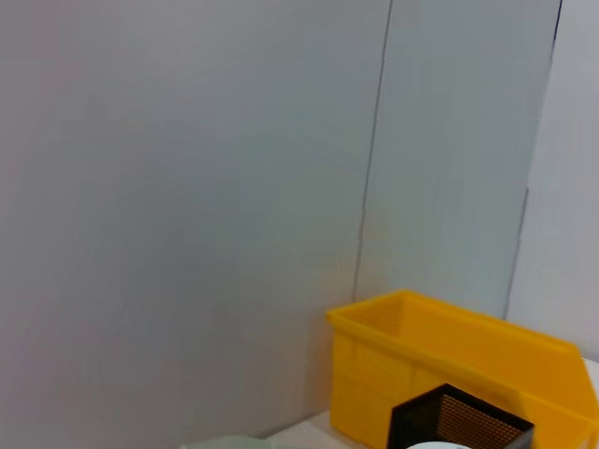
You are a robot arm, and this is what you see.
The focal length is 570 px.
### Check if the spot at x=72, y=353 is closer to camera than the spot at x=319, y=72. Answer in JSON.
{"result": true}

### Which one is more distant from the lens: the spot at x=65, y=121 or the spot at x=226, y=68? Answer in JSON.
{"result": "spot at x=226, y=68"}

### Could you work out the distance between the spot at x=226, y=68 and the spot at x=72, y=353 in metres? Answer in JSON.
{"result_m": 0.223}

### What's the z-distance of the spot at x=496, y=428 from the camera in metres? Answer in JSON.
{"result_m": 0.412}

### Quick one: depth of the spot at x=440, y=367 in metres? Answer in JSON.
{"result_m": 0.468}

